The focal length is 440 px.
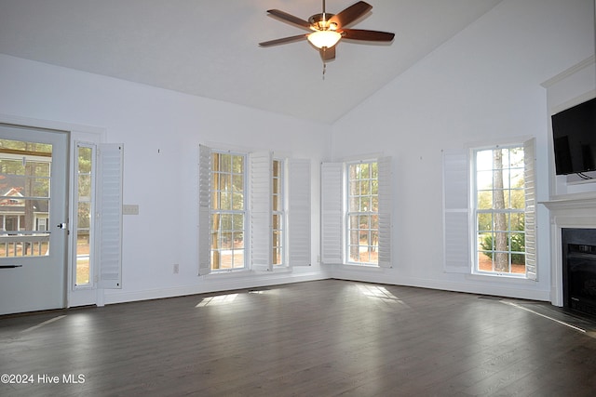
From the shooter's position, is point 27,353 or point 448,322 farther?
point 448,322

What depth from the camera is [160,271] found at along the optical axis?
5988mm

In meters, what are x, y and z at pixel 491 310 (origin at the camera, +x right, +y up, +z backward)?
(2.30, -1.33, -5.27)

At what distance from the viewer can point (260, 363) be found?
3230 mm

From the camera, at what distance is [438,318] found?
478 cm

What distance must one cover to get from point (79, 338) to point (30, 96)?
115 inches

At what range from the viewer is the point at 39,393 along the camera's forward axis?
266cm

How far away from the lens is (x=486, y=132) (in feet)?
21.1

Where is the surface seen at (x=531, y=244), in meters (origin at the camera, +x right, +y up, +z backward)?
(3.07, -0.60, -5.83)

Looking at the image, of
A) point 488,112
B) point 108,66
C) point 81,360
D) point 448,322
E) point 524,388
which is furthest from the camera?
point 488,112

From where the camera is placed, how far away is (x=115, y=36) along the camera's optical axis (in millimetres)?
5023

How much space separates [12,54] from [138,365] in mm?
3871

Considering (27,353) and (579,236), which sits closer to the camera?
(27,353)

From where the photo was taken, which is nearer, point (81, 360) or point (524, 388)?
point (524, 388)

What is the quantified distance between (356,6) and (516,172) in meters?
3.88

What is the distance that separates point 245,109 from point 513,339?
16.2 feet

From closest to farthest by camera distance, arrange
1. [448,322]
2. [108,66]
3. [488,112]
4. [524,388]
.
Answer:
[524,388]
[448,322]
[108,66]
[488,112]

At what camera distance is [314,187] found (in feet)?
26.2

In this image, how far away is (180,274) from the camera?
6.18m

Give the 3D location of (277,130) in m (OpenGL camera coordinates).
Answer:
(-0.35, 1.15, -7.47)

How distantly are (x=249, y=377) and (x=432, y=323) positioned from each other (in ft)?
7.72

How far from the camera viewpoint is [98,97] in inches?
218

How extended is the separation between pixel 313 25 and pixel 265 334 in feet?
9.41
